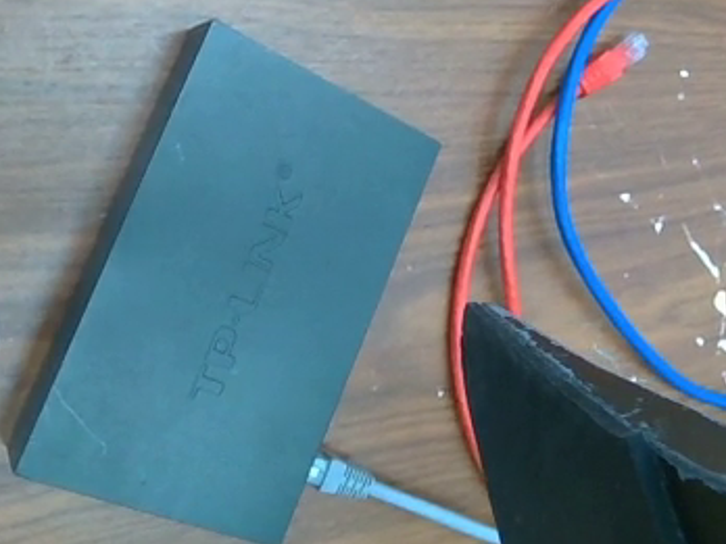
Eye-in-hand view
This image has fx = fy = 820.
Query: How far ahead of your fingertips is the dark grey box at pixel column 186, row 390, counting only the way the gripper faces? Round it.
Result: Measured along the approach axis, the fingertips are short of the dark grey box at pixel column 186, row 390 by 5cm.
Query: Relative to where the hand is now, is the dark grey box at pixel column 186, row 390 left or right?
Result: From the hand's current position, the dark grey box at pixel column 186, row 390 is to the left.
